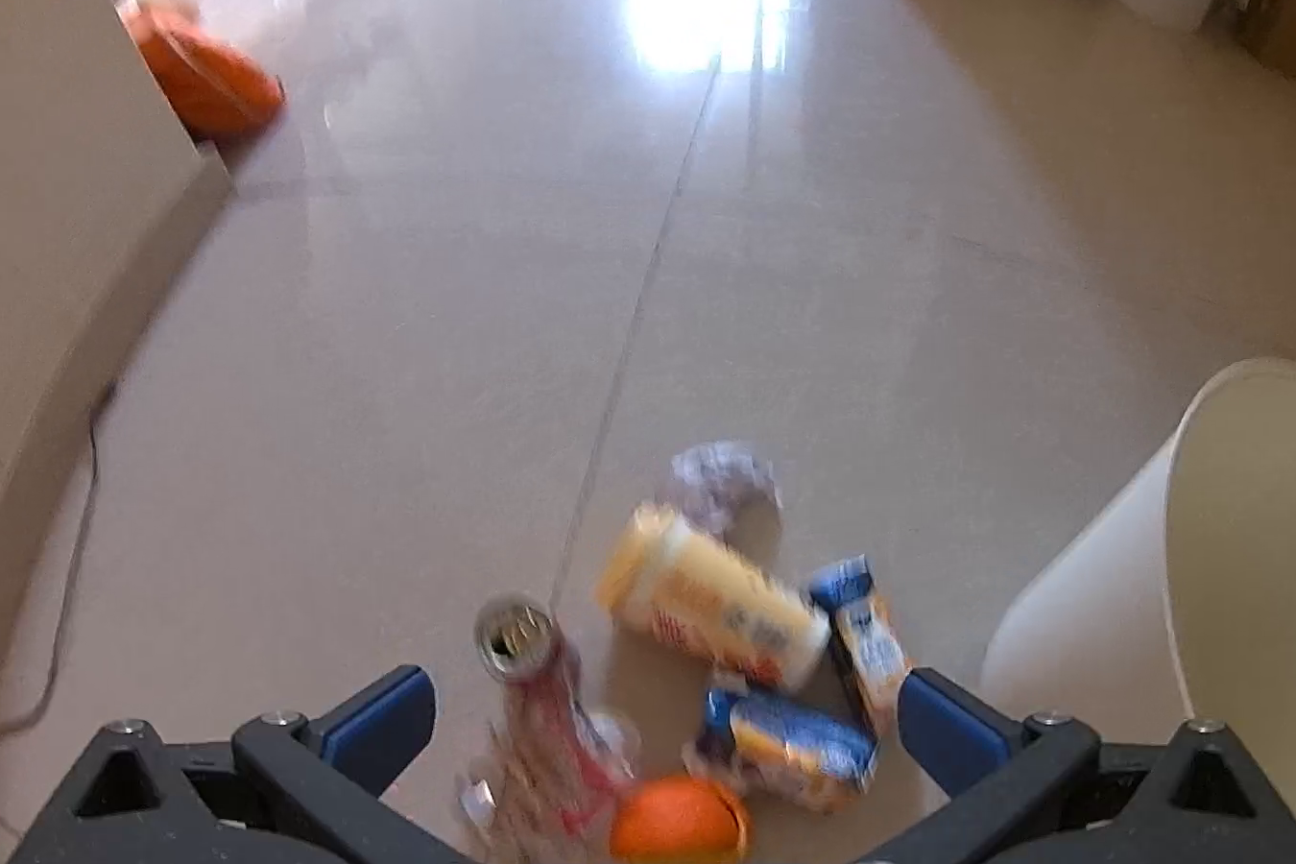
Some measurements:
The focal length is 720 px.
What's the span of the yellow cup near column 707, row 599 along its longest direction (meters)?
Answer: ~0.142 m
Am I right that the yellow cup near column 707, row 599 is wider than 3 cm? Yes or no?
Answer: Yes
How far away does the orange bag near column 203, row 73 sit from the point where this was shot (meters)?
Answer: ~0.611 m
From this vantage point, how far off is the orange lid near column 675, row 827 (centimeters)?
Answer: ~37.3 cm
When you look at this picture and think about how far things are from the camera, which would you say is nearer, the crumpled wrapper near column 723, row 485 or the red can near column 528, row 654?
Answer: The red can
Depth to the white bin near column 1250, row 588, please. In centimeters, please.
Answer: ~35.4 cm
